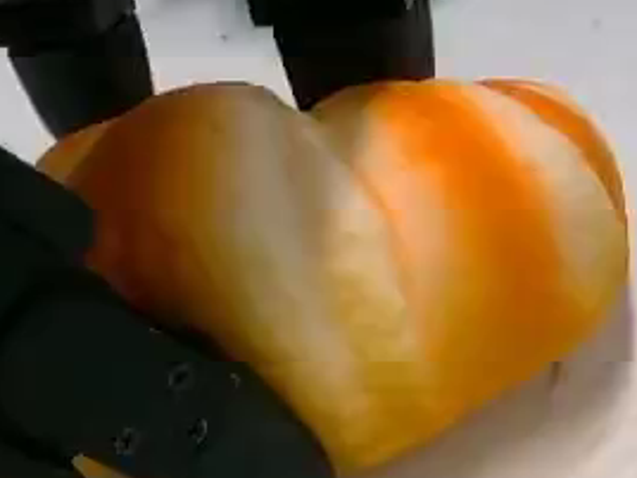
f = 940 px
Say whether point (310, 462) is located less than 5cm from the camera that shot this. no
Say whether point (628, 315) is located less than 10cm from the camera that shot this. no
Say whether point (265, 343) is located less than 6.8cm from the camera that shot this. no
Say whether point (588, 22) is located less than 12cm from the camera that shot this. no
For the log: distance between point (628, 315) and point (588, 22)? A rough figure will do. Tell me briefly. A straight line from point (628, 315) to point (588, 22) would be 0.10m long.
